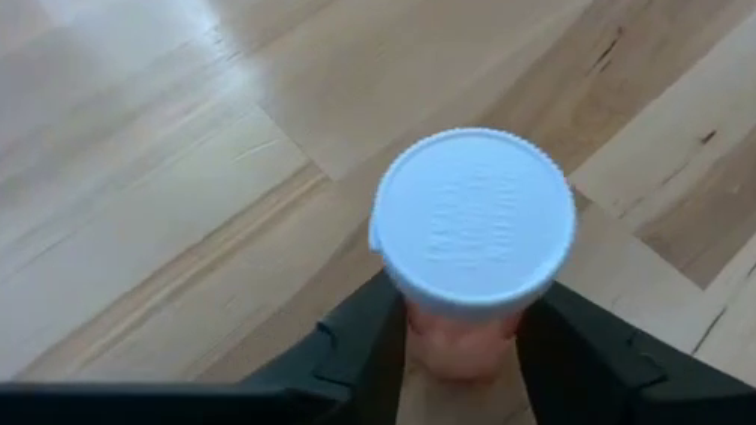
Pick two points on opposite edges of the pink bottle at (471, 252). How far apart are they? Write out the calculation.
Actual size ≈ 2.7 cm
Endpoints: (376, 195), (540, 294)
Apparent size = √((540 − 376)² + (294 − 195)²) = 192 px
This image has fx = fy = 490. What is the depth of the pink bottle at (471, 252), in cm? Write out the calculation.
Distance = focal length × actual size ÷ apparent size = 490 × 2.7 ÷ 192 = 6.9 cm
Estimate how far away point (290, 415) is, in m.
0.035
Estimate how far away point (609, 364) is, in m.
0.064
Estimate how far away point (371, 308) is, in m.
0.081
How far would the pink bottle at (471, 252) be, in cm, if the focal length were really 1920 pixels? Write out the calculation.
Distance = focal length × actual size ÷ apparent size = 1920 × 2.7 ÷ 192 = 27.0 cm
